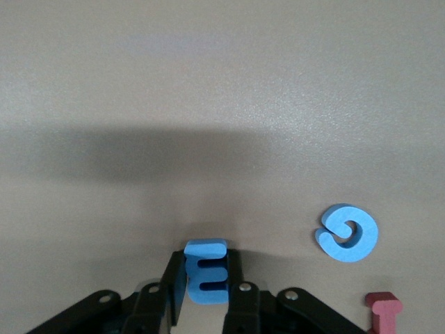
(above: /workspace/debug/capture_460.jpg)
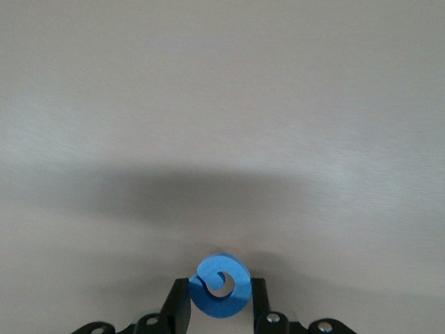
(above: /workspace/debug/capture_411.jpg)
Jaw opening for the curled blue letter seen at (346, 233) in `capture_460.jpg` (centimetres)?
I'd say 3.2 cm.
